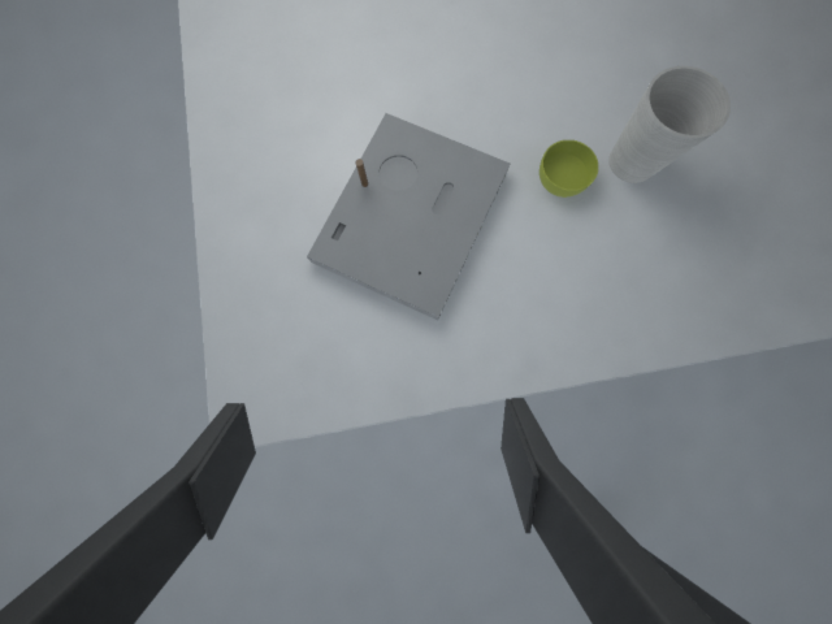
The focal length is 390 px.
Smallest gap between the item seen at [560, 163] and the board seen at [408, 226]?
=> 1.3 in
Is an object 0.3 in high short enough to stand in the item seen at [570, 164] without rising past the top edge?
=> yes
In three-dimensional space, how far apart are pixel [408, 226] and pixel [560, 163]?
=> 7.8 in
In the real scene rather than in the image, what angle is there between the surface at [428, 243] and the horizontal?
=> 0°
